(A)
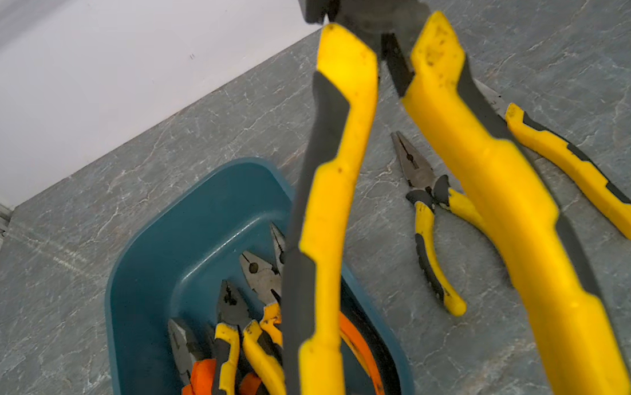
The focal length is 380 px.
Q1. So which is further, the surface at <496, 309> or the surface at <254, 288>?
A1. The surface at <254, 288>.

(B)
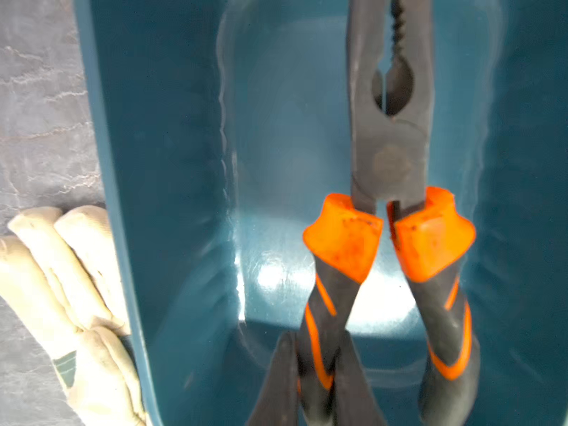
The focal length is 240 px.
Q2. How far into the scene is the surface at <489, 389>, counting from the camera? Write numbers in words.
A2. One hundred eight millimetres.

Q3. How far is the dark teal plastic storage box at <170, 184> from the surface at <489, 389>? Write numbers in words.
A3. One hundred seventy-six millimetres.

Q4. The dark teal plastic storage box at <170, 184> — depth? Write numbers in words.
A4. One hundred ten millimetres.

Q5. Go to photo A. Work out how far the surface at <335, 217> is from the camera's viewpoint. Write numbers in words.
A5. Seventy-three millimetres.

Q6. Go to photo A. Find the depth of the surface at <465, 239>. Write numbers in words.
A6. Two hundred seventy-six millimetres.

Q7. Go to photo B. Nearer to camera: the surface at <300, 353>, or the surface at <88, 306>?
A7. The surface at <300, 353>.

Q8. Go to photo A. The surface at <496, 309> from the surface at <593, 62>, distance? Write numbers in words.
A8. Two hundred eight millimetres.

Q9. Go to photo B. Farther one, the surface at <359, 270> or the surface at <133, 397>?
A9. The surface at <133, 397>.

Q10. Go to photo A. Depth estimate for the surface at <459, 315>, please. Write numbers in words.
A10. Two hundred forty-two millimetres.

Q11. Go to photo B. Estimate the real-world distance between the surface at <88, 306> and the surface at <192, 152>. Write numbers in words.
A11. One hundred forty millimetres.

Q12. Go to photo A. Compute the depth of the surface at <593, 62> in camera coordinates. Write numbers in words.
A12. Three hundred twelve millimetres.

